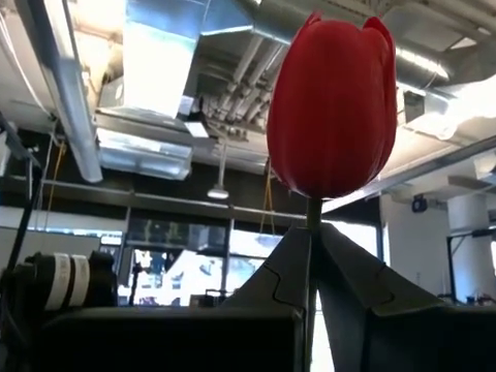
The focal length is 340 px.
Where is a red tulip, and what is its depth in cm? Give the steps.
Position in the image: (333, 107)
Opposite edges: (328, 197), (337, 21)
Size in pixels = √((337 − 328)² + (197 − 21)²) = 176 px
Real size ≈ 4.9 cm
Depth = focal length × real size / size in pixels = 340 × 4.9 / 176 = 9.5 cm
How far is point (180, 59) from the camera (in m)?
2.221
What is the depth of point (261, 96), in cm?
311.8
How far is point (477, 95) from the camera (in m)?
2.466
